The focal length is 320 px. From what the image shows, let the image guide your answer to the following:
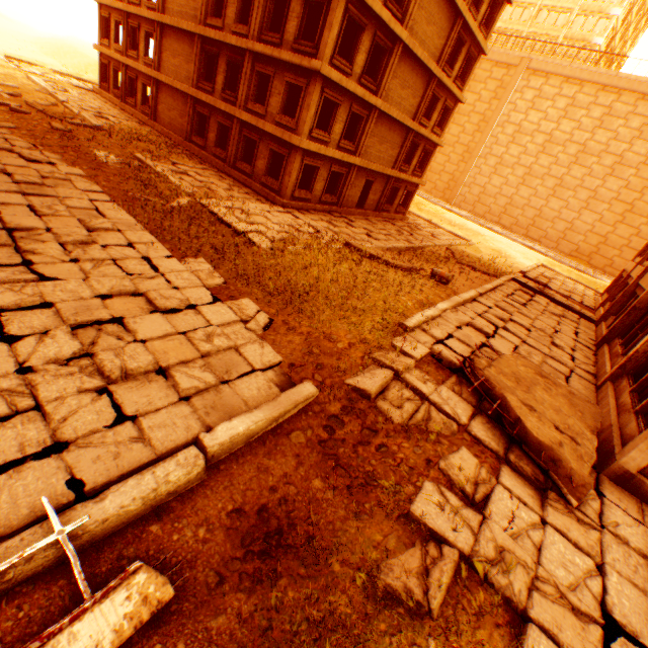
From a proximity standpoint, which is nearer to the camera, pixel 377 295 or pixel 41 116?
pixel 377 295

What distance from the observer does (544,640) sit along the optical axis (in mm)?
3600

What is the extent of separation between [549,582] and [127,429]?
613cm

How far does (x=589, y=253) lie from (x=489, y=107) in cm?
2344

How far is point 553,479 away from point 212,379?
6.44 m

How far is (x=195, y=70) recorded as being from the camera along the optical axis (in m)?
20.0

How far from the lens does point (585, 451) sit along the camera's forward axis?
6.21 m

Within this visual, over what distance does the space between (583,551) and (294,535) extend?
433cm

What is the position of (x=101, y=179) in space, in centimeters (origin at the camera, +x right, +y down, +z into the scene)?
(-859, -558, 1252)

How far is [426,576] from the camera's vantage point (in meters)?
3.85

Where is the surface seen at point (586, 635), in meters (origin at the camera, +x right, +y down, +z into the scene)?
(3.09, 3.66, 3.81)

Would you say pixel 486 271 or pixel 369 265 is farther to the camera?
pixel 486 271

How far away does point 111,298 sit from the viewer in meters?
7.09

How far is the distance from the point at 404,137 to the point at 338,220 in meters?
8.82

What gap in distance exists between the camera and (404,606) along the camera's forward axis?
11.4 ft

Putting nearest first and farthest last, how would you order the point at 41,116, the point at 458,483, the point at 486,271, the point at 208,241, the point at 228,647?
the point at 228,647
the point at 458,483
the point at 208,241
the point at 41,116
the point at 486,271

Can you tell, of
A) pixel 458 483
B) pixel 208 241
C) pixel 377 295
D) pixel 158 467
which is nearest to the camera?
pixel 158 467

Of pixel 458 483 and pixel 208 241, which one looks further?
pixel 208 241

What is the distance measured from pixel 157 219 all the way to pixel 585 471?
535 inches

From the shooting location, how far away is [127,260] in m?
8.56

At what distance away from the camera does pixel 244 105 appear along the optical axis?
1809cm

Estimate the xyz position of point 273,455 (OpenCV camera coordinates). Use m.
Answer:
(-0.85, 2.22, 5.50)

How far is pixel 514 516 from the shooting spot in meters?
4.45
